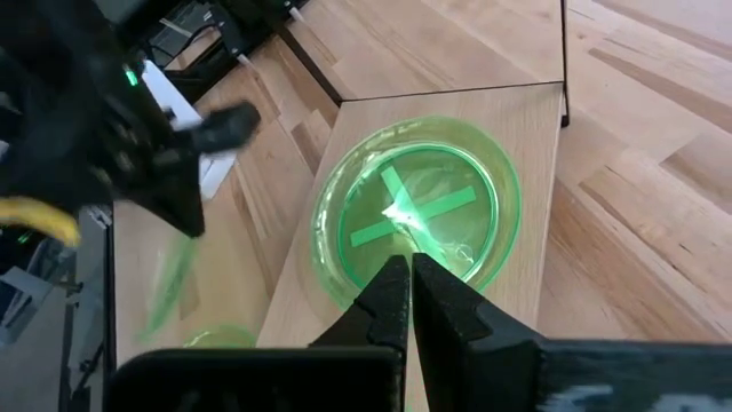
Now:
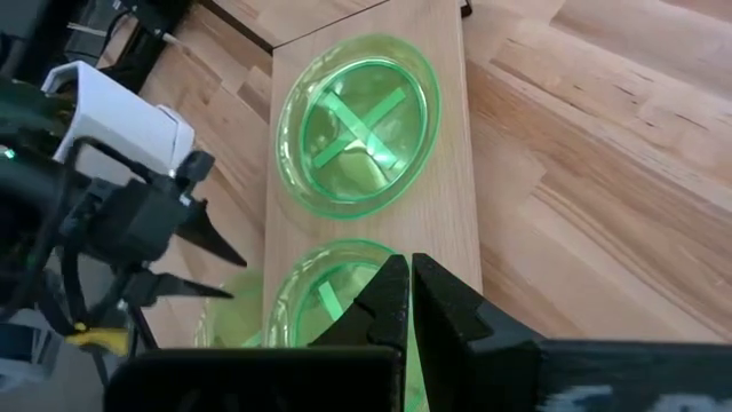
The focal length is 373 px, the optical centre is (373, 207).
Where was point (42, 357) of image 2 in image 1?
[13, 322]
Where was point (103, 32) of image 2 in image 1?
[189, 35]
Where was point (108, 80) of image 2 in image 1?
[168, 86]
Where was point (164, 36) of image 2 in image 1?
[239, 55]
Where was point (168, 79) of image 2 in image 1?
[229, 96]
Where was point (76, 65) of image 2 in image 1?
[143, 64]
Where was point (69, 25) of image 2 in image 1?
[161, 20]
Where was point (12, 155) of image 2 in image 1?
moved
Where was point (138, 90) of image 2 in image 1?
[195, 101]
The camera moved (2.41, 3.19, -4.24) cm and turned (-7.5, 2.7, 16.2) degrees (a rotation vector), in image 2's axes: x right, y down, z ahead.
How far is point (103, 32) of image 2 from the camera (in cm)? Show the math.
In image 1: (189, 35)
Lens distortion: small
With the camera's turn undone = (189, 35) rotated by (7.5, -2.7, -16.2) degrees = (102, 35)
Disparity in y = 35 - 32 = 3 px, too small to triangulate
Depth by eye ~ 71.5 cm
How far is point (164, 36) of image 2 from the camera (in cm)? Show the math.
In image 1: (239, 55)
Lens distortion: small
With the camera's turn undone = (239, 55) rotated by (7.5, -2.7, -16.2) degrees = (163, 42)
Disparity in y = 42 - 36 = 6 px, too small to triangulate
Depth by eye ~ 57.5 cm
